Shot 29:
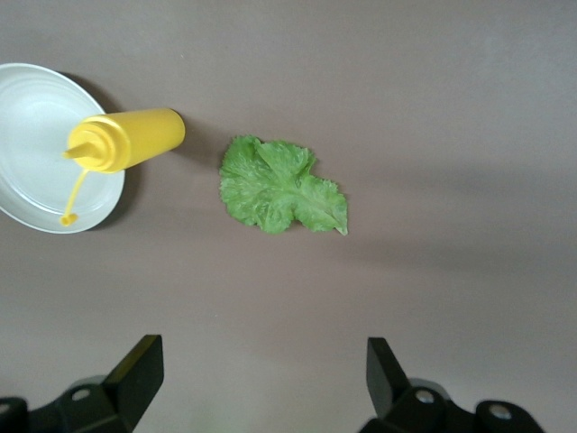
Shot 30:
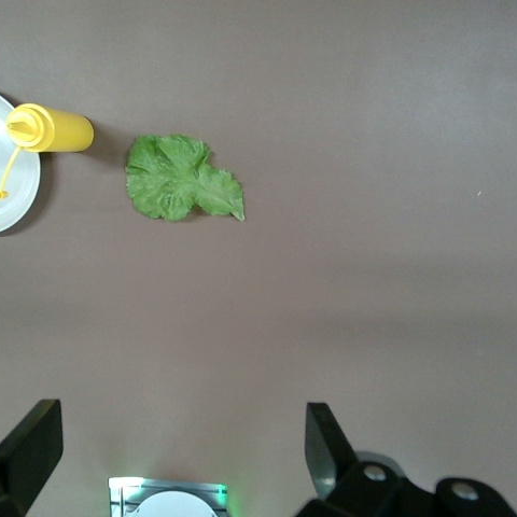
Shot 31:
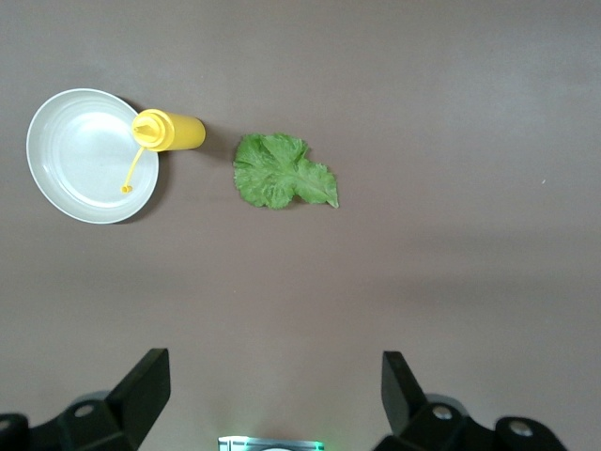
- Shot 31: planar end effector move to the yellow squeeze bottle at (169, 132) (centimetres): left by 14, up by 14
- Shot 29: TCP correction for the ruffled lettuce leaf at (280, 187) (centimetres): right by 0, up by 7
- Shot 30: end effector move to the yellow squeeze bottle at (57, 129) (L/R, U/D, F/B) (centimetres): left by 15, up by 16, forward by 29
